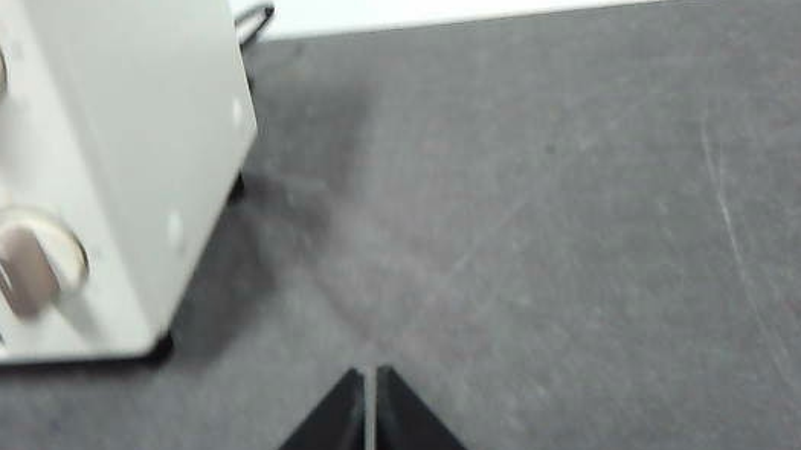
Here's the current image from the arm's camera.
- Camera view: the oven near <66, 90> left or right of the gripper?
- Left, no doubt.
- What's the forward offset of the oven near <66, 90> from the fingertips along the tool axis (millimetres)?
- Approx. 123 millimetres.
